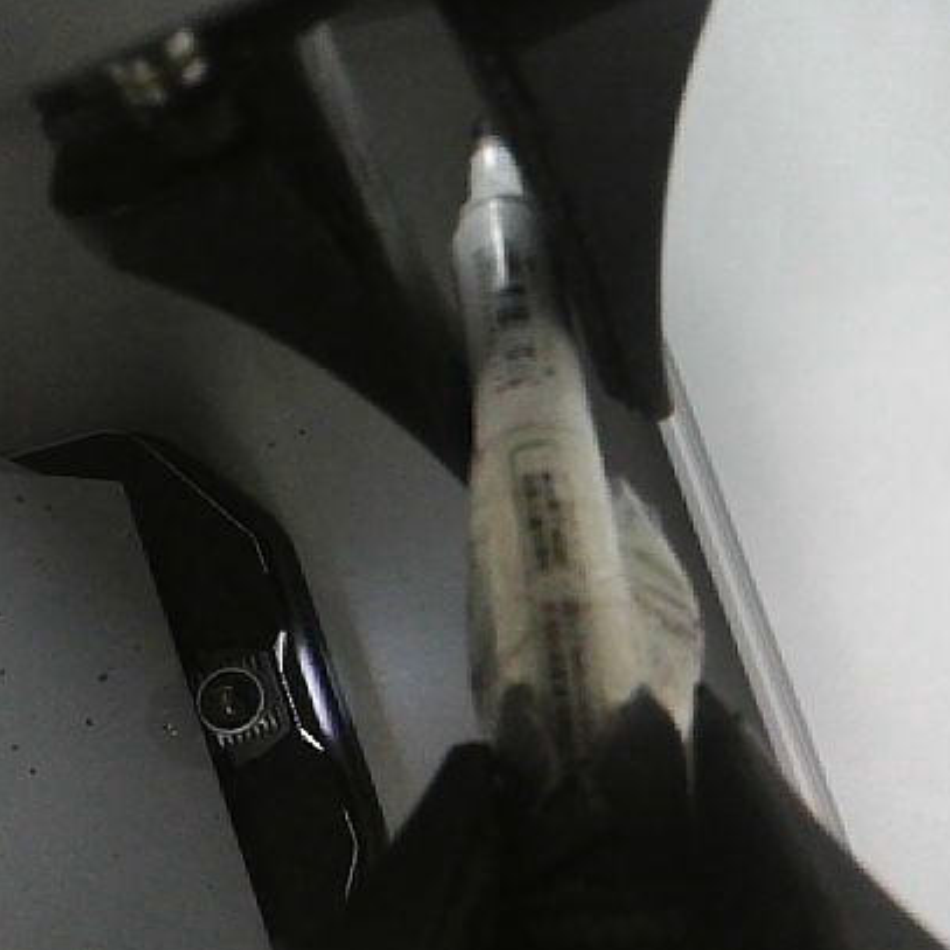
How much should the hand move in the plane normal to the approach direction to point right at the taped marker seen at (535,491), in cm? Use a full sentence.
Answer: The in-plane displacement from the gripper axis to the taped marker seen at (535,491) amounts to 0.9 centimetres left and 2.7 centimetres up.
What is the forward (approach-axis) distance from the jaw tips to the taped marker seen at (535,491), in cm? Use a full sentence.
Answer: Counting only the direction the gripper points, the taped marker seen at (535,491) is ahead of the jaw tips by 2.5 centimetres.
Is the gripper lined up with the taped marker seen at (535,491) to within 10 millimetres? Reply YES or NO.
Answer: NO
